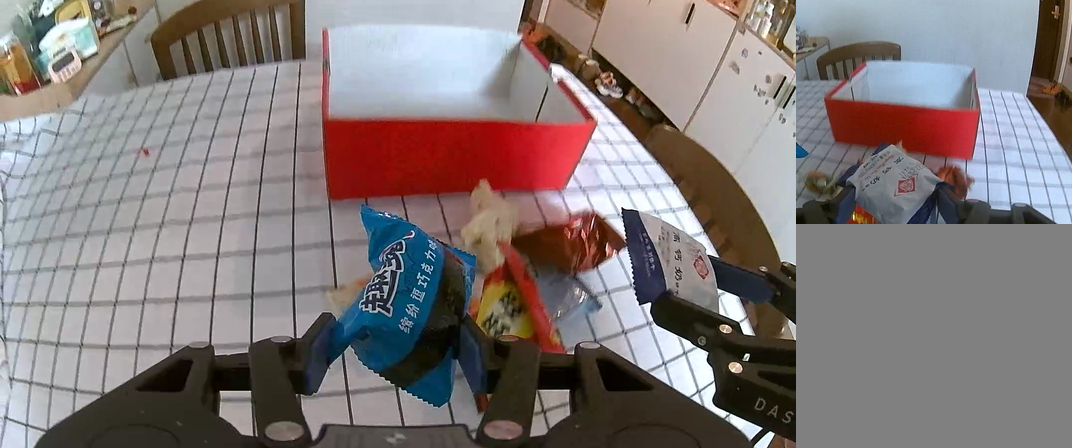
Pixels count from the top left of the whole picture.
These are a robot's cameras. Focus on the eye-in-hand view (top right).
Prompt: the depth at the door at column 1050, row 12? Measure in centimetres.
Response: 244.8 cm.

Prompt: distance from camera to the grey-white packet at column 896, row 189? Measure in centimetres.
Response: 12.9 cm.

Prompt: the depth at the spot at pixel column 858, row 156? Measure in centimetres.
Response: 39.2 cm.

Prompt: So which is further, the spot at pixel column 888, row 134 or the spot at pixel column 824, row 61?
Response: The spot at pixel column 824, row 61.

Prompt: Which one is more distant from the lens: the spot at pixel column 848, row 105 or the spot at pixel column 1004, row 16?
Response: The spot at pixel column 1004, row 16.

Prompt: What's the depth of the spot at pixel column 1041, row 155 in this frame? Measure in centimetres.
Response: 41.9 cm.

